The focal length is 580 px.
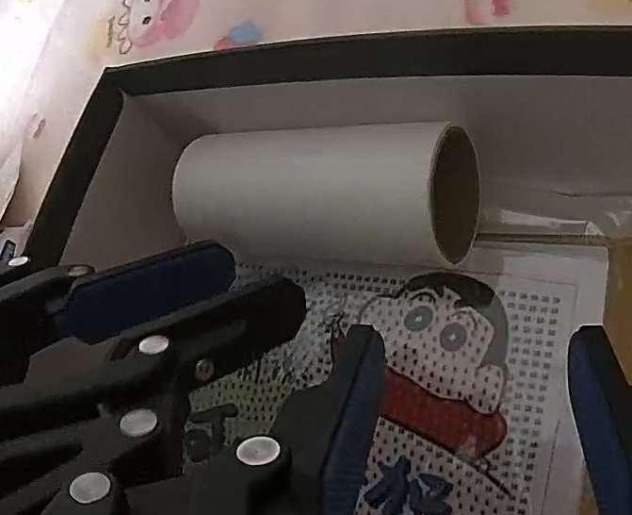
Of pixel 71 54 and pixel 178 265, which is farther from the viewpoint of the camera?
pixel 71 54

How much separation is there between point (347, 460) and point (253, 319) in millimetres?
62

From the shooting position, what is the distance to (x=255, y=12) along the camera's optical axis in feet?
1.023

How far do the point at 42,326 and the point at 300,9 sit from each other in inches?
8.75

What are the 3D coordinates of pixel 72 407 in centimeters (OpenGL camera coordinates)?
(-4.8, -2.9, -10.2)

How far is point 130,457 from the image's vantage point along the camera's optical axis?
3.53 inches

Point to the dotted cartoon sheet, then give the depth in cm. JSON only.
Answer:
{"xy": [444, 488], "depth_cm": 15.6}

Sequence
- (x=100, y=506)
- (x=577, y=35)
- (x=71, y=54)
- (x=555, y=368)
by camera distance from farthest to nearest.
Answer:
(x=71, y=54) > (x=555, y=368) > (x=577, y=35) > (x=100, y=506)

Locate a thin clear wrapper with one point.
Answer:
(559, 220)

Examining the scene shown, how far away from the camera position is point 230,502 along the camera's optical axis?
0.077 metres

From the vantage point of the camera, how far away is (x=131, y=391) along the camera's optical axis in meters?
0.109

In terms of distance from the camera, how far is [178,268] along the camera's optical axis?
0.560 ft

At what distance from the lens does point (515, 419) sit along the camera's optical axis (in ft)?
0.500

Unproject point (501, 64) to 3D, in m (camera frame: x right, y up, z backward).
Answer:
(0.045, 0.048, -0.134)

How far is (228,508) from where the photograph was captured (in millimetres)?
76

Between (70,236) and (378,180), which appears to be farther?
(70,236)

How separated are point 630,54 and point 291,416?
4.25 inches

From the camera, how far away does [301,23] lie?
295 millimetres

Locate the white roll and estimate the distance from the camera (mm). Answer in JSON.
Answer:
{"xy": [314, 187], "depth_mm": 172}

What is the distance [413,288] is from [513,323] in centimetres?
3.5
